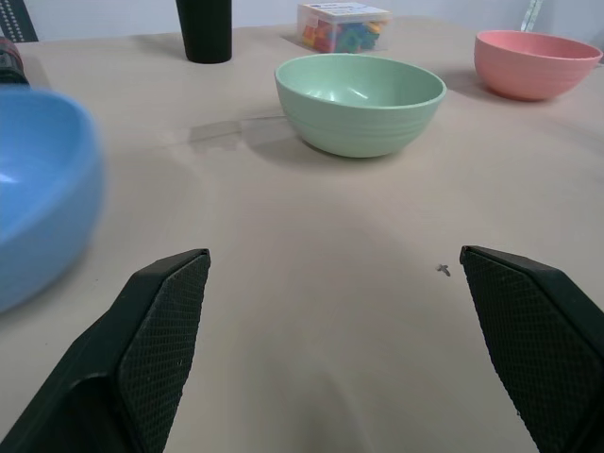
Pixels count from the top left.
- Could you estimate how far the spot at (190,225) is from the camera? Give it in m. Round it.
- 0.23 m.
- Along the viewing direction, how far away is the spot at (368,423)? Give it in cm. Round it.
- 14 cm.
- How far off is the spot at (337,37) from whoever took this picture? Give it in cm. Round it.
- 54 cm.
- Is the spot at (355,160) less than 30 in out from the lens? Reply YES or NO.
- YES.
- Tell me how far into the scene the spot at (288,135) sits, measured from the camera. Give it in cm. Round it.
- 33 cm.
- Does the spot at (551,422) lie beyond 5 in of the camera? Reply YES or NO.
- NO.
